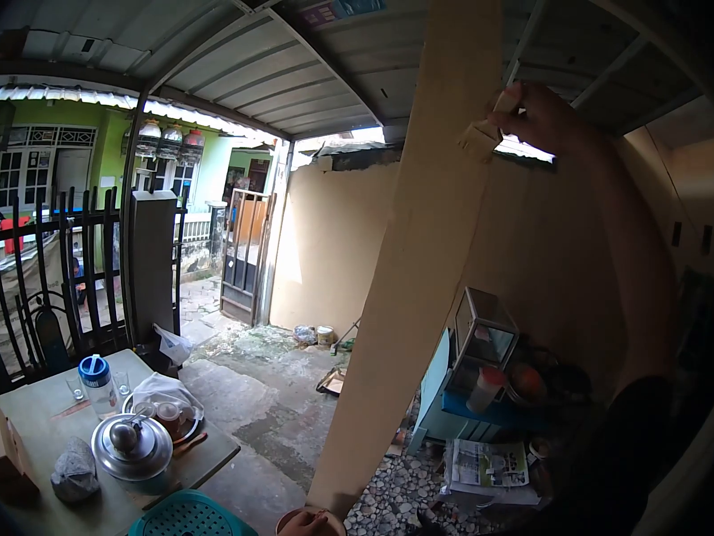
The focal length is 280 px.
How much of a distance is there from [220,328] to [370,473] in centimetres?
392.9

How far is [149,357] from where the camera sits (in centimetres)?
152.8

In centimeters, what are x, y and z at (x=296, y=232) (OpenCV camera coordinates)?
(-73.5, -43.1, 328.1)

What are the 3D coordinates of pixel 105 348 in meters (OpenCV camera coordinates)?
(-1.763, 0.590, 1.259)

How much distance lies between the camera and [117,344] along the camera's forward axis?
4.517 feet

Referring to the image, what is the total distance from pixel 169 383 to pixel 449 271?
3.619 ft

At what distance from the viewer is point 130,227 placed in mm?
1300

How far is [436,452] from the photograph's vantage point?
180.8cm

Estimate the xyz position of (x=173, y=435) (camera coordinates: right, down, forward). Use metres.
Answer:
(-0.649, 0.613, 0.684)

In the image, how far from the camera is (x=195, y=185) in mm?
5446

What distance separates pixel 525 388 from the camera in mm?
1385

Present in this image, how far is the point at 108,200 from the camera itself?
3.627 ft

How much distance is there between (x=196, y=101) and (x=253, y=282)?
8.794 feet

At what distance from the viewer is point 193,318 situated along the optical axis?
155.04 inches

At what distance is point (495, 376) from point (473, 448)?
554 mm

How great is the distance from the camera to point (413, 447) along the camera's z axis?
174.5cm

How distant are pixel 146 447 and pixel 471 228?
36.69 inches
